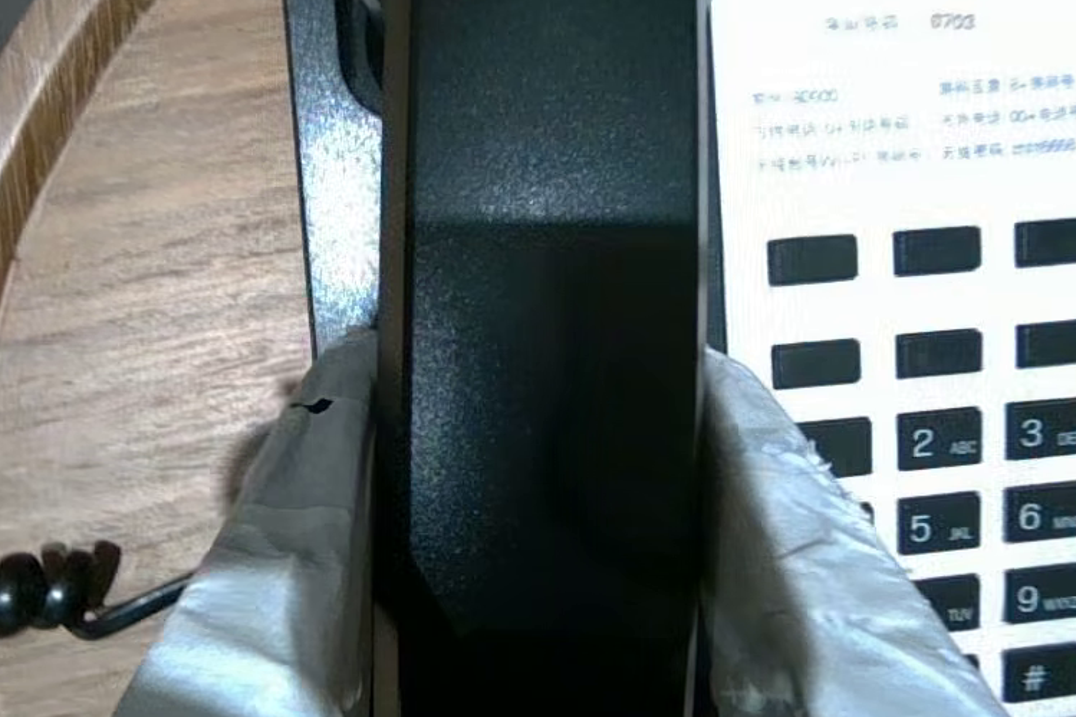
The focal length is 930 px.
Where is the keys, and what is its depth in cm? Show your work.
Location: (973, 446)
Edge pixels: (897, 442), (980, 435)
Size in pixels = sqrt((980 - 897)^2 + (442 - 435)^2) = 83 px
Actual size ≈ 1.7 cm
Distance = focal length * actual size / size in pixels = 930 * 1.7 / 83 = 19.0 cm
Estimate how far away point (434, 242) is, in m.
0.093
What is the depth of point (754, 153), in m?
0.181
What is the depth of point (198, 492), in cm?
20.5
